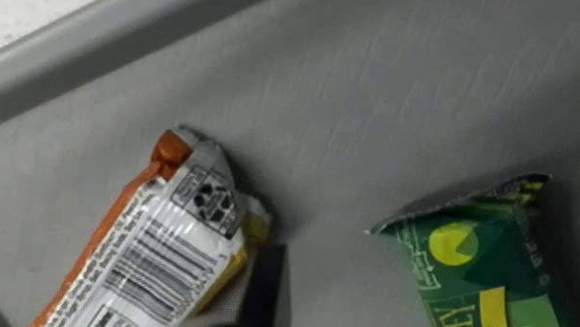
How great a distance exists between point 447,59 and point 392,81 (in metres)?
0.02

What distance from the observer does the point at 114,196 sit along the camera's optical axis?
0.802ft

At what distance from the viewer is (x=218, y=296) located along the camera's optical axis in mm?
250

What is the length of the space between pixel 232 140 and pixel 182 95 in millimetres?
21

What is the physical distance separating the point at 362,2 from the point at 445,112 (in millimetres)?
41

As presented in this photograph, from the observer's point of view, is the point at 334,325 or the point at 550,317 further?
the point at 334,325

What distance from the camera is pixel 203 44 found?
0.705ft

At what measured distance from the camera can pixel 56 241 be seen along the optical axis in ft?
0.84

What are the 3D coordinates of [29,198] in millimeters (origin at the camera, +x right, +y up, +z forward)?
(-91, -12, 252)

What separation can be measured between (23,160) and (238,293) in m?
0.09

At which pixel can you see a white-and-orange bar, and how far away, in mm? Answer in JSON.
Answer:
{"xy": [147, 265], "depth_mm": 219}

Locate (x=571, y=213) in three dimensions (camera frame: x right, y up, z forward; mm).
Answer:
(88, -16, 211)

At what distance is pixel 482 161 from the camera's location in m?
0.21

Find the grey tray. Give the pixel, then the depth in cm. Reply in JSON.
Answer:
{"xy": [397, 73], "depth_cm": 20.6}

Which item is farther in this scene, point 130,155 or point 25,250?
point 25,250

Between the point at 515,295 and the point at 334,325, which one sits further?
the point at 334,325

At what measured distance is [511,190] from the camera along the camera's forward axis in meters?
0.20

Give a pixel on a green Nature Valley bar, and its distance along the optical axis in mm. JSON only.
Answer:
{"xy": [492, 311], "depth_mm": 206}

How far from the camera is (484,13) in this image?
7.61 inches

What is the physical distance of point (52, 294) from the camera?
0.27 metres
